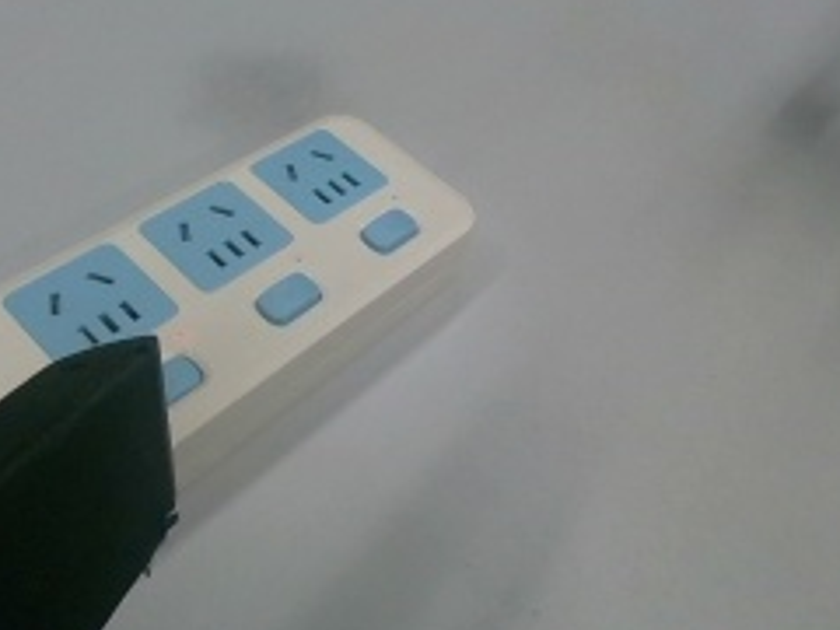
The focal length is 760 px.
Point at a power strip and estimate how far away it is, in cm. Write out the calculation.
Position in the image: (274, 264)
Endpoints: (133, 214), (250, 433)
Size in the image = √((250 − 133)² + (433 − 214)²) = 248 px
Actual size ≈ 7.6 cm
Distance from the camera = focal length × actual size ÷ size in the image = 760 × 7.6 ÷ 248 = 23.3 cm
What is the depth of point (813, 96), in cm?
39.2
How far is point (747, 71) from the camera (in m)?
0.395
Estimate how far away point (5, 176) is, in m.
0.266
